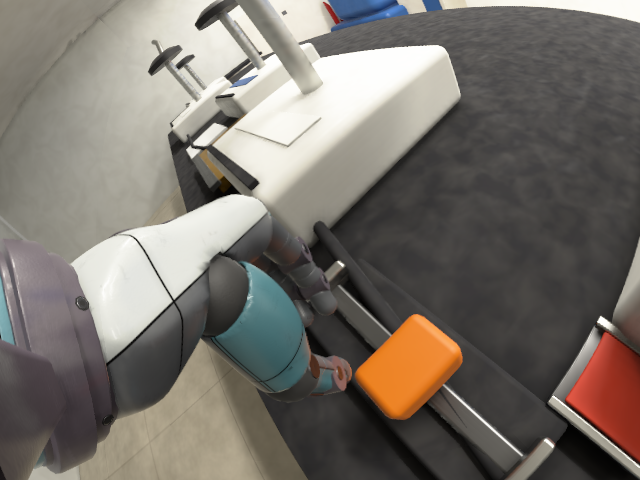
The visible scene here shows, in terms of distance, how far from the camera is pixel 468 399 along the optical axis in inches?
9.11

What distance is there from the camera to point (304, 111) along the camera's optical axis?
55.8 centimetres

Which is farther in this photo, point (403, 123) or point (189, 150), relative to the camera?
point (189, 150)

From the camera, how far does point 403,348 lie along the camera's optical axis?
227mm

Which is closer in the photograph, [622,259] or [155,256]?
[155,256]

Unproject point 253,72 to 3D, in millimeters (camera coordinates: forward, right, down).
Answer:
(1450, -392, -987)

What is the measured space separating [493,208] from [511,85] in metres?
0.405

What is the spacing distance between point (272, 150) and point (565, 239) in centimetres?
50.5

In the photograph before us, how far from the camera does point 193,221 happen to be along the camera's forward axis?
97 mm

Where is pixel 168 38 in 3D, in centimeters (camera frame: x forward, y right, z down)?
(325.3, -238.6, -317.3)

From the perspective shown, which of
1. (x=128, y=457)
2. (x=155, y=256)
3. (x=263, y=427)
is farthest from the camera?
(x=128, y=457)

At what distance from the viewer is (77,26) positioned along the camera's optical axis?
6.986ft

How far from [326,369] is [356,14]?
5.162 metres

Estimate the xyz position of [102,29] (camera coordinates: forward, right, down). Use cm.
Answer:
(258.7, -333.0, -322.3)

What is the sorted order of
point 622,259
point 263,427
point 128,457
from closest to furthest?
1. point 622,259
2. point 263,427
3. point 128,457

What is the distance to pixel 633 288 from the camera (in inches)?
5.75

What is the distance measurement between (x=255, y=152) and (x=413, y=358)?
483 millimetres

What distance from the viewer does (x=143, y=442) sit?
149.1cm

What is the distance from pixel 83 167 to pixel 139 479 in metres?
4.417

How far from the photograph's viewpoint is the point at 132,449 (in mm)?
1492

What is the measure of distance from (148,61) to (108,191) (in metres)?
2.222

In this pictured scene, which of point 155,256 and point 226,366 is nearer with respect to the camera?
point 155,256

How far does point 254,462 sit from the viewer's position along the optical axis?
1.101m
